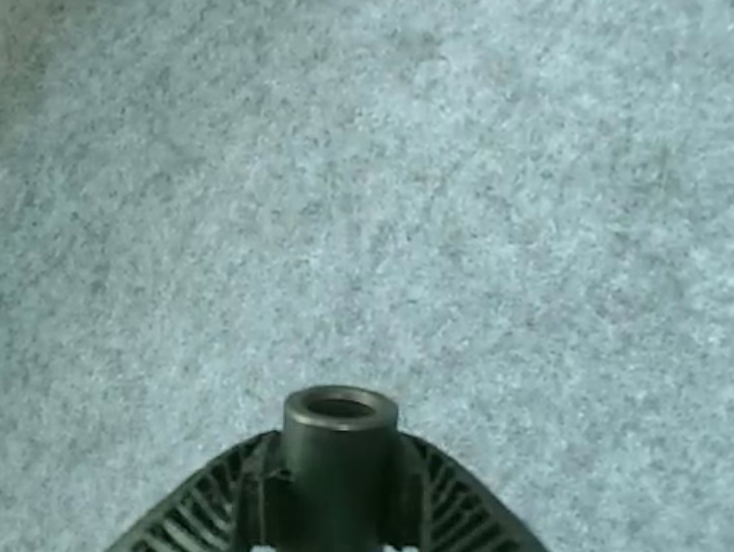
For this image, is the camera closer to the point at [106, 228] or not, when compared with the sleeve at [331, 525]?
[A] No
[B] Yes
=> A
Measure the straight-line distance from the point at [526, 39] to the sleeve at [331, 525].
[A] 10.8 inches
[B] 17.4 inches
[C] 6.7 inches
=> C
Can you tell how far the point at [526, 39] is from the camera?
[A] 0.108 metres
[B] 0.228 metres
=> B
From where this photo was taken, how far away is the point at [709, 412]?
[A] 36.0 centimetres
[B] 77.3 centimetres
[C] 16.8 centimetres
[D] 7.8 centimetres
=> C
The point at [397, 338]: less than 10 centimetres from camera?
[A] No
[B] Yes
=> A
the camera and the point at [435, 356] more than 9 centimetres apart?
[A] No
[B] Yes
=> B
